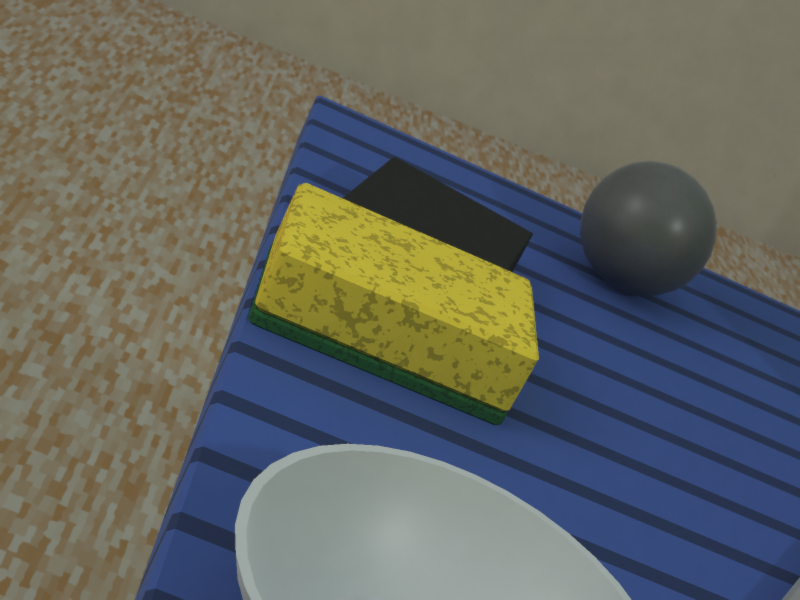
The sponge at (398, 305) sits 0.502 m from the camera.
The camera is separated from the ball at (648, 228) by 0.658 m.
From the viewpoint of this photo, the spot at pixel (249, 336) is 0.501 m away.
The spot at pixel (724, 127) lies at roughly 3.177 m from the camera.
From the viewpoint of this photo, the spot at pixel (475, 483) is 0.413 m away.
